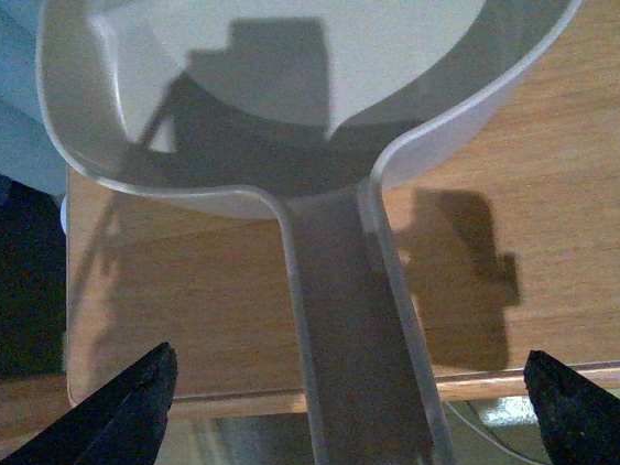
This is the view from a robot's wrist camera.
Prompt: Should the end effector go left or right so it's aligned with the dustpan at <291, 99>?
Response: Left.

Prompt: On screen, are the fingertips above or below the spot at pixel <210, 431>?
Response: Above.

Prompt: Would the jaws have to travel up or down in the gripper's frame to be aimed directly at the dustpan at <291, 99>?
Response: Up.

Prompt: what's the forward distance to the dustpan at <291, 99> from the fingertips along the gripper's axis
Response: 143 mm.

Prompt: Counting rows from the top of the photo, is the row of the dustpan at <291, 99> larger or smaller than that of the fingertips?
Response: Smaller.

